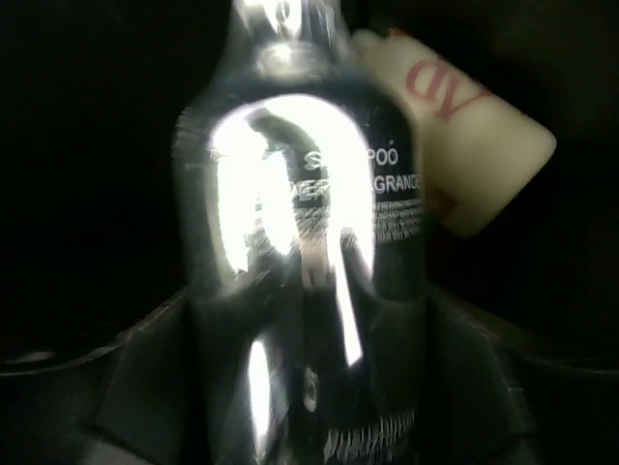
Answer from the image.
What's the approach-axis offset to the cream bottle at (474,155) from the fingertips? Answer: 3.3 inches
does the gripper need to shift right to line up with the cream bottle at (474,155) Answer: Yes
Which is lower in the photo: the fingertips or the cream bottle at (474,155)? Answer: The fingertips
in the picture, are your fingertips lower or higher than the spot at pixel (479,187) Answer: Lower
